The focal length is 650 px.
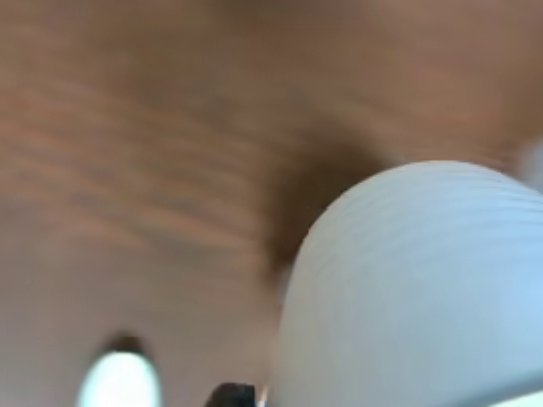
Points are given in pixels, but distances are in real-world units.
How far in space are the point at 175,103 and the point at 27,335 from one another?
0.442 ft

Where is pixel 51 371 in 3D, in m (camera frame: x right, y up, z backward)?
(-0.104, -0.079, -0.305)

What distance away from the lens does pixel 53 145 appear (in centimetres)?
31.5

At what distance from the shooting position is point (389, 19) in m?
0.371

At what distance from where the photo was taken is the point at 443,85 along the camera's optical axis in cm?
37.7

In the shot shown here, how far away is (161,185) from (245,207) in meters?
0.045

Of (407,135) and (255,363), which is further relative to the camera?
(407,135)

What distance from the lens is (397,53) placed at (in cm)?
37.1

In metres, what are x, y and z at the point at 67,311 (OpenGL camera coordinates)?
(-0.098, -0.052, -0.309)

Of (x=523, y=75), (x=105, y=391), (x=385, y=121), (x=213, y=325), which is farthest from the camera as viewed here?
(x=523, y=75)

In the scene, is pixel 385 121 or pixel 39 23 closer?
pixel 39 23

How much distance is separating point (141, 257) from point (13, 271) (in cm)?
6.1

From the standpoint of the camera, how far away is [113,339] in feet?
1.030

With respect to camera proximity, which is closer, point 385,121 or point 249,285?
point 249,285

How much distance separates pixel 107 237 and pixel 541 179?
0.230 m

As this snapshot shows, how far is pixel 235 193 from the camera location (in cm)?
33.8

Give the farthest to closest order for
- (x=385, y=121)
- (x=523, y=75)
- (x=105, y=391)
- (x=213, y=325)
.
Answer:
(x=523, y=75) → (x=385, y=121) → (x=213, y=325) → (x=105, y=391)

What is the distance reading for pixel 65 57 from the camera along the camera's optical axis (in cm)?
32.0

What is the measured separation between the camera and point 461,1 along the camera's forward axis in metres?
0.385

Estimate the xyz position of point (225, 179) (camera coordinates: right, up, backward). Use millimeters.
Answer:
(-24, 13, -336)

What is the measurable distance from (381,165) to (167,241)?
0.411 ft

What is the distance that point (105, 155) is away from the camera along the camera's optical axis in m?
0.321

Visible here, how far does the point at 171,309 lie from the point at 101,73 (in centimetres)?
12.4
